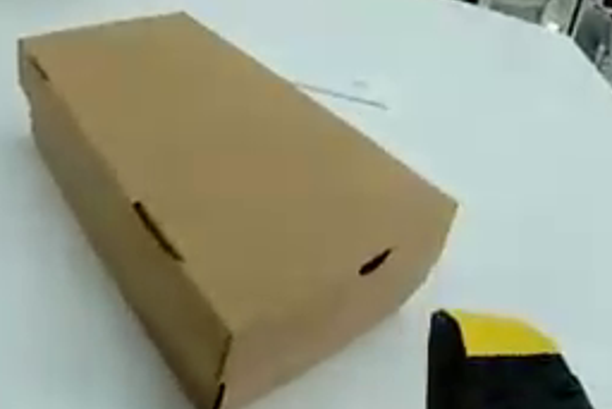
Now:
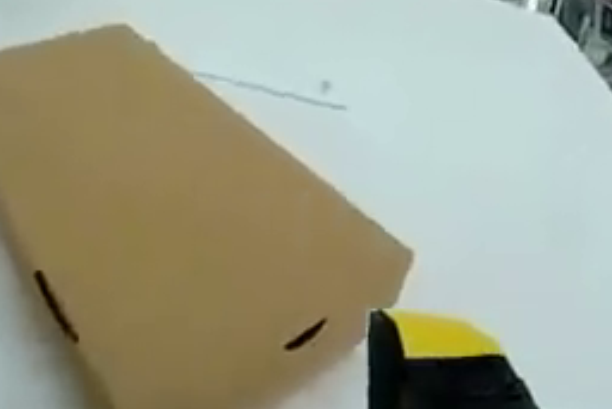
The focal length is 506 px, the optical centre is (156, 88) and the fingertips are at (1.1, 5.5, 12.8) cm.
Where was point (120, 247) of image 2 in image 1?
[208, 185]
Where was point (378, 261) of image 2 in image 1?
[429, 207]
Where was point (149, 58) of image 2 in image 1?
[211, 40]
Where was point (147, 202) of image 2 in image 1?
[227, 151]
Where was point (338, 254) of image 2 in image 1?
[394, 199]
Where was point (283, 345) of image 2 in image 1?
[357, 269]
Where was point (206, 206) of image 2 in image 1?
[279, 157]
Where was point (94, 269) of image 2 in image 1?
[187, 201]
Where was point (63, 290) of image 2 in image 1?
[162, 218]
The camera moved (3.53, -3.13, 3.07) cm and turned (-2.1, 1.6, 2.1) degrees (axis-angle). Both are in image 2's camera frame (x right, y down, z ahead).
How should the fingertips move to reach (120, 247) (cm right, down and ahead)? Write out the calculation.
In image 1: (208, 185)
Lens distortion: small
Corrected for the turn = (208, 185) rotated by (2.1, -1.6, -2.1) degrees = (197, 164)
Parallax in y = 164 - 247 = -83 px
Pixels from centre = 164 - 88 = 76 px
Depth = (focal length · move down - pixels from centre · move ahead) / parallax = (506 · (-3.13) - 76 · 3.07) / (-83) = (-1583.78 - 233.32) / (-83) = -1817.1 / (-83) = 21.9 cm
Right of the camera ≈ -1.6 cm
Down from the camera ≈ 7.1 cm
From the fingertips = (right, down, depth) - fingertips = (-1.6, 7.1, 21.9) - (1.1, 5.5, 12.8) = (-2.7, 1.6, 9.1) cm
Between the fingers? no
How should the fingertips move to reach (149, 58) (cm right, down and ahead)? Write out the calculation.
In image 1: (211, 40)
Lens distortion: small
Corrected for the turn = (211, 40) rotated by (2.1, -1.6, -2.1) degrees = (195, 20)
Parallax in x = 195 - 149 = 46 px
Pixels from centre = 195 - 156 = 39 px
Depth = (focal length · move right - pixels from centre · move ahead) / parallax = (506 · 3.53 - 39 · 3.07) / 46 = (1786.18 - 119.73) / 46 = 1666.45 / 46 = 36.2 cm
Right of the camera = (x - centre x) · depth / focal length = (149 - 156) · 36.2 / 506 = -0.5 cm
Down from the camera = (y - centre y) · depth / focal length = (58 - 88) · 36.2 / 506 = -2.1 cm
From the fingertips = (right, down, depth) - fingertips = (-0.5, -2.1, 36.2) - (1.1, 5.5, 12.8) = (-1.6, -7.6, 23.4) cm
Between the fingers? no
